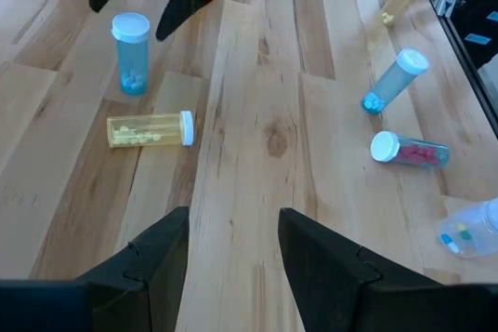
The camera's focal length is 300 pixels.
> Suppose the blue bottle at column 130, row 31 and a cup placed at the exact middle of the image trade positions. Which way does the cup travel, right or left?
left
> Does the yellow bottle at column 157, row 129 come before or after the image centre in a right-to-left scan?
after
